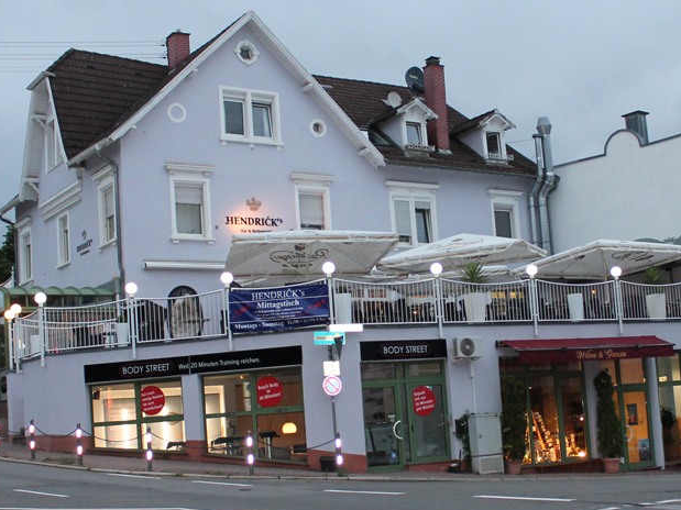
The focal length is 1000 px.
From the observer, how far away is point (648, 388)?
2640cm

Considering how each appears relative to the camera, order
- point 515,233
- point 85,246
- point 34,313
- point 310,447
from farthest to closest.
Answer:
point 515,233
point 85,246
point 34,313
point 310,447

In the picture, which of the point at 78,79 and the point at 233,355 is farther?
the point at 78,79

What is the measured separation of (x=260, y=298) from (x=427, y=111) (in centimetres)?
1419

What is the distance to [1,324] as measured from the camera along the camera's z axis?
98.2 ft

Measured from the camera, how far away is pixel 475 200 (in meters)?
35.5

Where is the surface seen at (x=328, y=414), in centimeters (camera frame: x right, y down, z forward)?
(-26, 352, 2194)

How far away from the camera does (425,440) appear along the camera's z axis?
23149 mm

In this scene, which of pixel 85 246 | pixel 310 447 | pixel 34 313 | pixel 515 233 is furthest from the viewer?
pixel 515 233

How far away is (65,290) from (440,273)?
36.9 ft

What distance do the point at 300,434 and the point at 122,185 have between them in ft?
32.0

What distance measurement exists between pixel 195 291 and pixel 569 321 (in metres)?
10.6

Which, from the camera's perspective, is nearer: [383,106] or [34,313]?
[34,313]

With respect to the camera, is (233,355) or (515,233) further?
(515,233)

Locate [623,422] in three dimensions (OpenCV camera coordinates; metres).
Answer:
(7.48, 4.43, 25.93)

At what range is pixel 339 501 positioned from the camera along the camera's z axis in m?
15.8

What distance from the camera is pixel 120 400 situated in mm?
25053

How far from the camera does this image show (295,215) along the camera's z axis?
30.8m

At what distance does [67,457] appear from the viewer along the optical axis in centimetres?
2420

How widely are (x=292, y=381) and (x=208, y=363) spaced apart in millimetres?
2126

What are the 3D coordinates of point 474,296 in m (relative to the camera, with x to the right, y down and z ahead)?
(3.25, 1.00, 24.02)

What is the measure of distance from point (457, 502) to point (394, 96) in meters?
23.9

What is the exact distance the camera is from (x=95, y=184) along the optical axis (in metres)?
30.2
